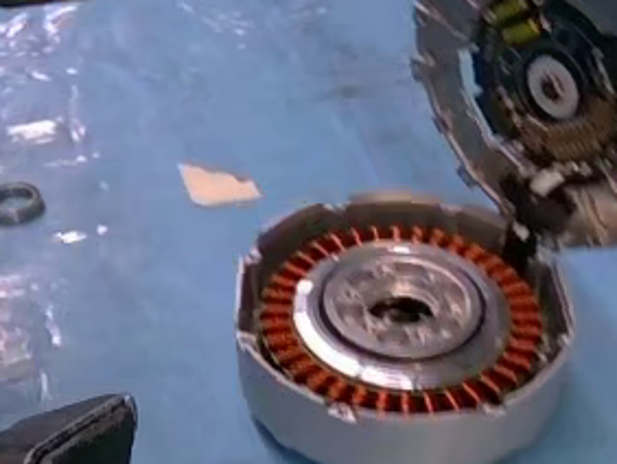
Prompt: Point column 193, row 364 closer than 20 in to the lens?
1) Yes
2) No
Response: 1) Yes

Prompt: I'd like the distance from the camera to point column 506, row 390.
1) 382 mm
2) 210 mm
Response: 2) 210 mm

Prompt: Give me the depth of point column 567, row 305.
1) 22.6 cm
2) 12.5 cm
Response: 1) 22.6 cm

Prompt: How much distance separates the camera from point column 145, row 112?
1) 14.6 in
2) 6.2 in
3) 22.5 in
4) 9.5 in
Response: 1) 14.6 in

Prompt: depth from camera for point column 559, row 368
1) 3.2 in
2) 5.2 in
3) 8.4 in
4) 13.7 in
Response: 3) 8.4 in

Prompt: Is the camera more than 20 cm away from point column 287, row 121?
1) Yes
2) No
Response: 1) Yes

